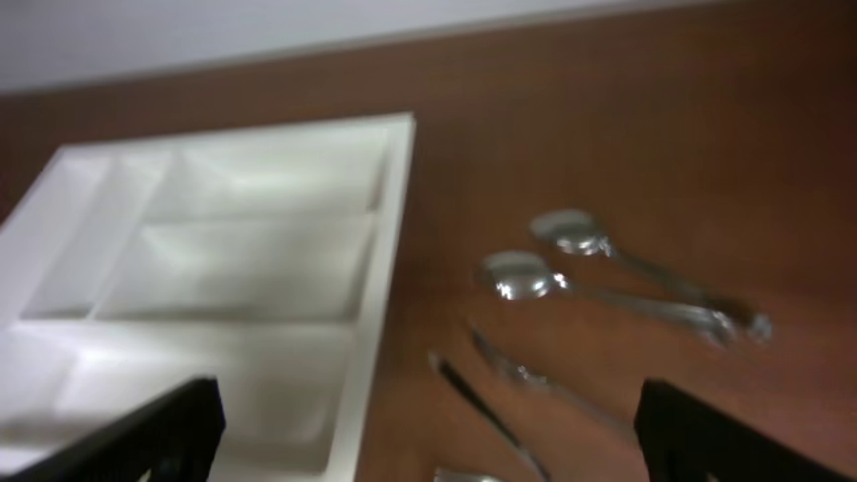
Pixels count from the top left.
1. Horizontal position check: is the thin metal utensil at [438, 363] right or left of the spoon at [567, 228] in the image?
left
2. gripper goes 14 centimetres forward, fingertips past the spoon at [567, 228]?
nope
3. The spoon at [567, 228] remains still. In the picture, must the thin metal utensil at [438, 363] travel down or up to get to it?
up
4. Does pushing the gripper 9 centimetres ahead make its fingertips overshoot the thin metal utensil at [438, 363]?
nope
